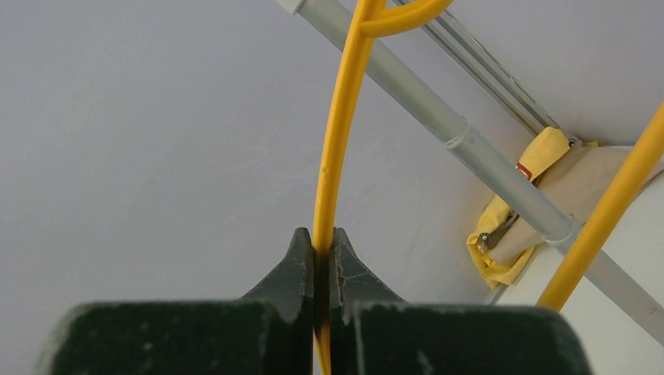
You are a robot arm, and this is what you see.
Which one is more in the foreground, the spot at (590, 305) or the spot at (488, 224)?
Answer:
The spot at (590, 305)
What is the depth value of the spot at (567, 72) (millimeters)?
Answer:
533 mm
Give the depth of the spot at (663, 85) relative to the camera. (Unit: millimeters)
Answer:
450 mm
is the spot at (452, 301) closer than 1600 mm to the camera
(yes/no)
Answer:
Yes
